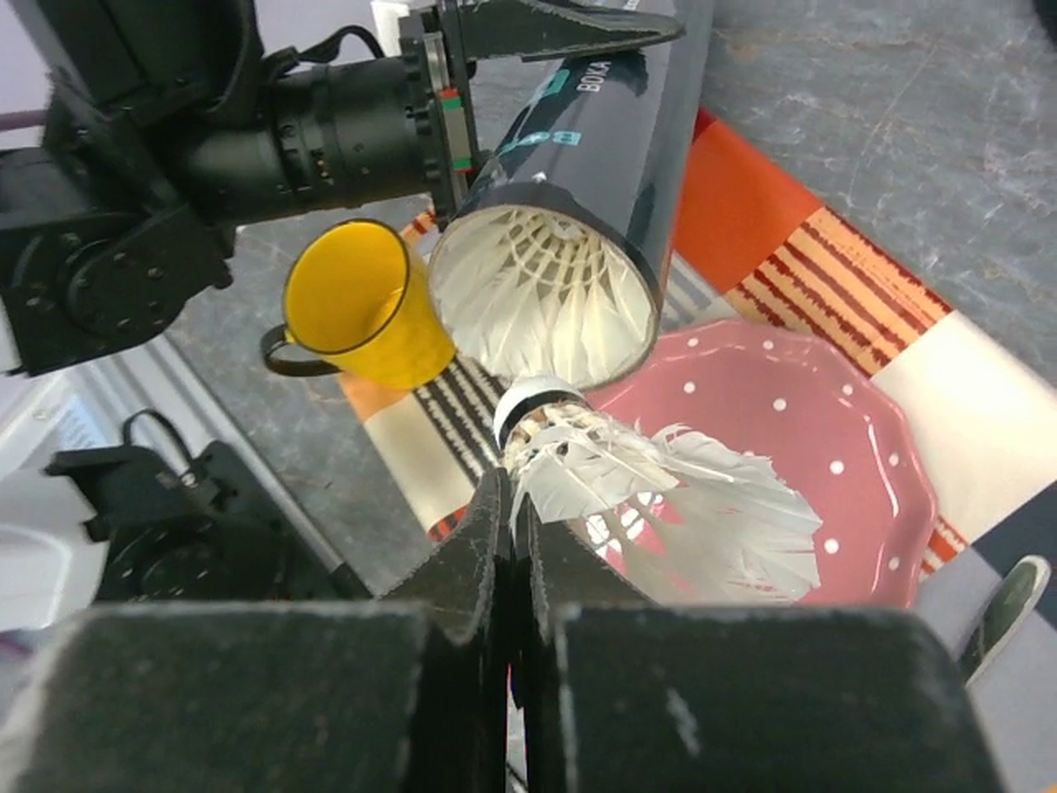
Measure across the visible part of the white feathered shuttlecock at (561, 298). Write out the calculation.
Real size ≈ 6.6 cm
Edges: (430, 284), (655, 309)
Size in pixels = sqrt((655 - 430)^2 + (309 - 284)^2) = 226 px
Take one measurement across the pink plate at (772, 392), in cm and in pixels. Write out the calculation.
Real size ≈ 17.2 cm
Edges: (669, 333), (918, 569)
Size in pixels = sqrt((918 - 669)^2 + (569 - 333)^2) = 343 px
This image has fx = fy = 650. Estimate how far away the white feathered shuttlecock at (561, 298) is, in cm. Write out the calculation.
Depth = focal length * real size / size in pixels = 650 * 6.6 / 226 = 19.0 cm
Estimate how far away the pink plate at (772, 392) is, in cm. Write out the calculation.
Depth = focal length * real size / size in pixels = 650 * 17.2 / 343 = 32.6 cm
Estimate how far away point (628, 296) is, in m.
0.19
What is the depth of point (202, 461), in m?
0.48
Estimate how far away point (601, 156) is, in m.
0.19
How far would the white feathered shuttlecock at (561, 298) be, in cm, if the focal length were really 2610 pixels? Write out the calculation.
Depth = focal length * real size / size in pixels = 2610 * 6.6 / 226 = 76.2 cm
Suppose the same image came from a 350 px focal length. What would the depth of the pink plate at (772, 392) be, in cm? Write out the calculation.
Depth = focal length * real size / size in pixels = 350 * 17.2 / 343 = 17.6 cm
